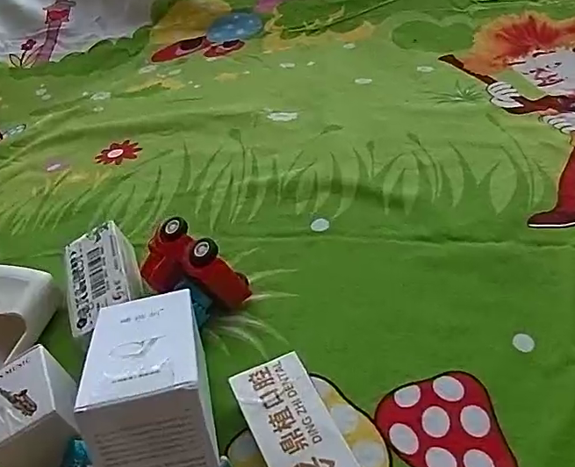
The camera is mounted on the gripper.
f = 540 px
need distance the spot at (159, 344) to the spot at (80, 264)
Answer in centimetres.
10.9
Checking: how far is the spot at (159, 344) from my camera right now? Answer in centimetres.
18.6
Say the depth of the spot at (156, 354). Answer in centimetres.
17.9
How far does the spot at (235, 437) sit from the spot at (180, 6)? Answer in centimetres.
47.4
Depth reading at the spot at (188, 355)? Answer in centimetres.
17.4
